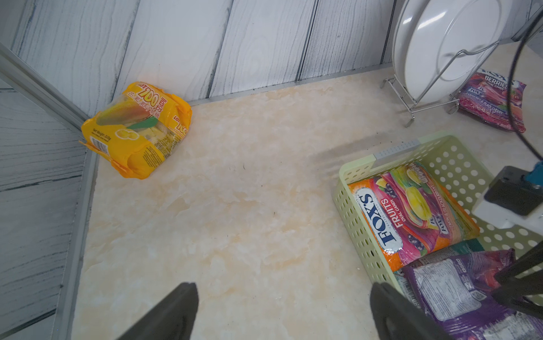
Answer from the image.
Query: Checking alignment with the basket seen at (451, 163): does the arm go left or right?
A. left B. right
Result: B. right
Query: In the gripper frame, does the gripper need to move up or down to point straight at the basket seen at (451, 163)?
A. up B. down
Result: B. down
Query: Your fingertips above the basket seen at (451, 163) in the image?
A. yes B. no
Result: B. no
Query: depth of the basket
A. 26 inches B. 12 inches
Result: B. 12 inches
